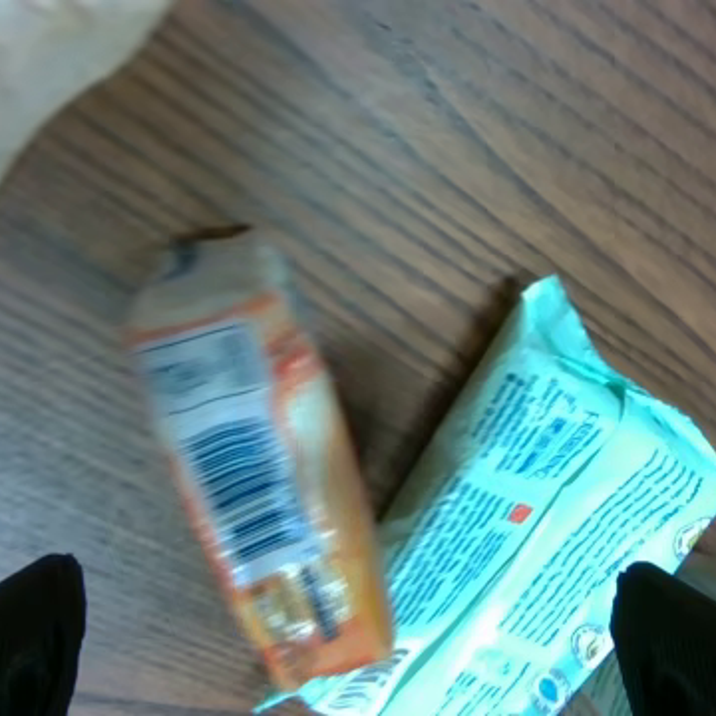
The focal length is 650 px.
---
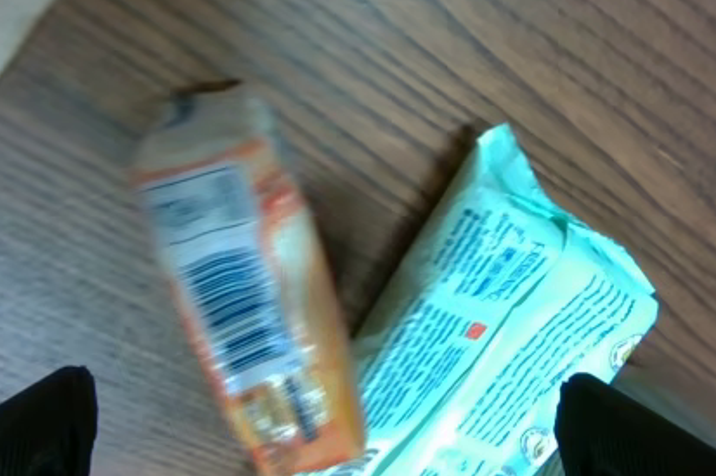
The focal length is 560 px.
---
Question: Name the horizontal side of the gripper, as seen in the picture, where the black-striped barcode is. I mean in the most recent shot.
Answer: Left.

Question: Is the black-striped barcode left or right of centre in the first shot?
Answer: Left.

